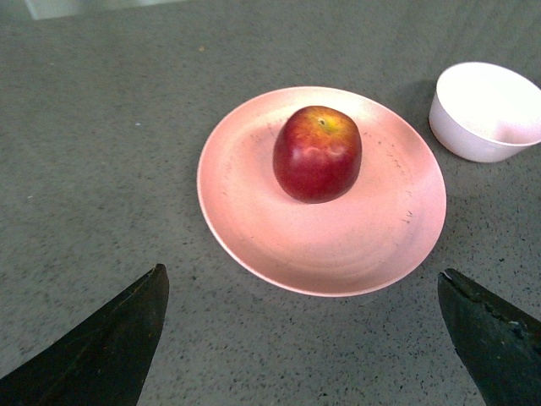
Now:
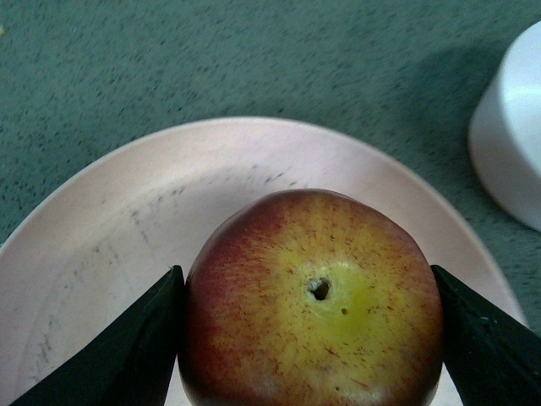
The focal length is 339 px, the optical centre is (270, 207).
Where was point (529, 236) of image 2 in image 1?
[454, 160]
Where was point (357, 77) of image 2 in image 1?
[375, 87]
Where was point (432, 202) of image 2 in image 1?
[405, 130]
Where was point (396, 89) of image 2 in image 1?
[395, 94]
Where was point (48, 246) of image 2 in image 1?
[233, 130]
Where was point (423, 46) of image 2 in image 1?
[411, 78]
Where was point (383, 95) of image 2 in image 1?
[388, 96]
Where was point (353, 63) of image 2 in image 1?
[374, 81]
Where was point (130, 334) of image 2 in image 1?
on the gripper
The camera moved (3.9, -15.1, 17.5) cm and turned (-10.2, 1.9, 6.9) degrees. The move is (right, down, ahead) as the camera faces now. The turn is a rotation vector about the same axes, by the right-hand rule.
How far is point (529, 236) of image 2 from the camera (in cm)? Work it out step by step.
Same point in image 1: (454, 160)
Lens distortion: small
With the camera's turn undone = (454, 160) rotated by (10.2, -1.9, -6.9) degrees = (437, 76)
Parallax in y = 76 − 236 = -160 px
Pixels from centre = 76 − 207 = -131 px
Depth = (focal length × move down − pixels from centre × move ahead) / parallax = (339 × (-15.1) − (-131) × 17.5) / (-160) = (-5118.9 − (-2292.5)) / (-160) = -2826.4 / (-160) = 17.7 cm
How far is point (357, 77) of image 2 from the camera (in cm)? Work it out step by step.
Same point in image 1: (375, 87)
Lens distortion: small
With the camera's turn undone = (375, 87) rotated by (10.2, -1.9, -6.9) degrees = (351, 3)
Parallax in y = 3 − 77 = -74 px
Pixels from centre = 3 − 207 = -204 px
Depth = (focal length × move down − pixels from centre × move ahead) / parallax = (339 × (-15.1) − (-204) × 17.5) / (-74) = (-5118.9 − (-3570)) / (-74) = -1548.9 / (-74) = 20.9 cm
